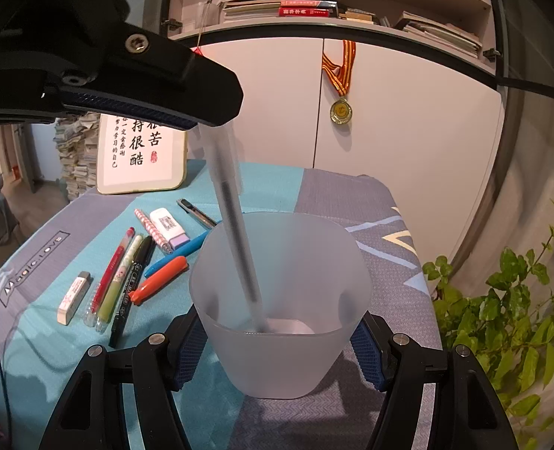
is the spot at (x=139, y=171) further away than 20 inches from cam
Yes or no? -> no
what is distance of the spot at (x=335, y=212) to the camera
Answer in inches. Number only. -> 11.8
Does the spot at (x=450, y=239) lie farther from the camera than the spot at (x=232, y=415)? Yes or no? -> yes
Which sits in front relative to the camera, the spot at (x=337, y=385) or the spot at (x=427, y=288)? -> spot at (x=337, y=385)
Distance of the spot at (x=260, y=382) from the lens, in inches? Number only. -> 3.6
